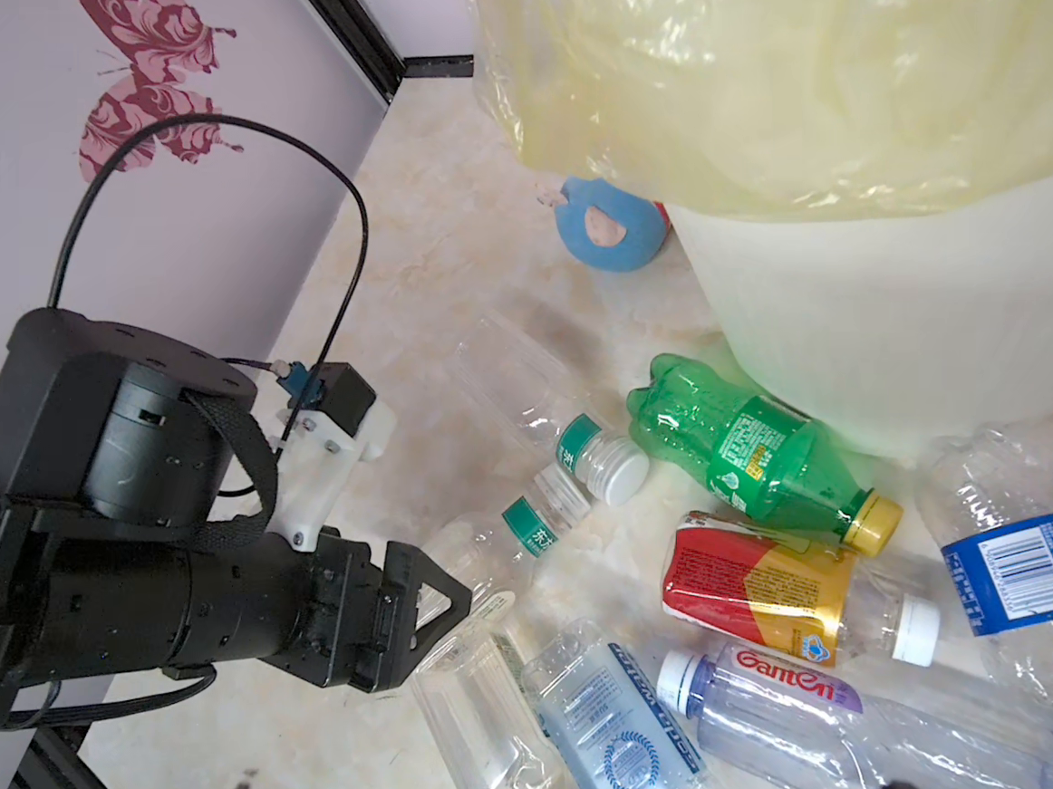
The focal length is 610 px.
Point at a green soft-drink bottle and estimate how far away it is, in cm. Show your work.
Location: (740, 441)
Endpoints: (631, 392), (894, 526)
Apparent span = √((894 - 631)² + (526 - 392)²) = 295 px
True span ≈ 16.0 cm
Distance = focal length · true span / apparent span = 610 · 16.0 / 295 = 33.1 cm
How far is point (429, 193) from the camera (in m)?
0.586
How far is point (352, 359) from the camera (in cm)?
56.1
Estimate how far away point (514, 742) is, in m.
0.348
